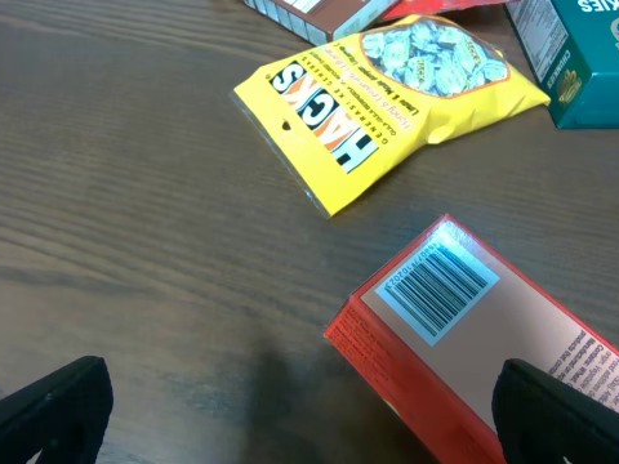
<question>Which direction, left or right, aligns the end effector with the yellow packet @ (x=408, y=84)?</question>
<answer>right</answer>
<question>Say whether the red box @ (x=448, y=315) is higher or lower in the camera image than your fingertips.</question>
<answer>higher</answer>
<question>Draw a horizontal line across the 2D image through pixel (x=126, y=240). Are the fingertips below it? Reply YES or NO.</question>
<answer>YES</answer>
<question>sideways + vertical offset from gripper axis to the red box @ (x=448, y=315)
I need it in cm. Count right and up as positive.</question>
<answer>(5.6, -2.3)</answer>
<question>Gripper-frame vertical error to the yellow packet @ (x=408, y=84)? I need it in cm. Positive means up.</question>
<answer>4.3</answer>
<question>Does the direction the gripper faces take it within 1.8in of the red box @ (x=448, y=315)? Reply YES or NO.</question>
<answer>NO</answer>
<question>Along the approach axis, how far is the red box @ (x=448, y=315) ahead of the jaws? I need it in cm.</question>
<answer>5.4</answer>
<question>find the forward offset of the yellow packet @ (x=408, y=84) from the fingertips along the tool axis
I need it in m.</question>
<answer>0.185</answer>
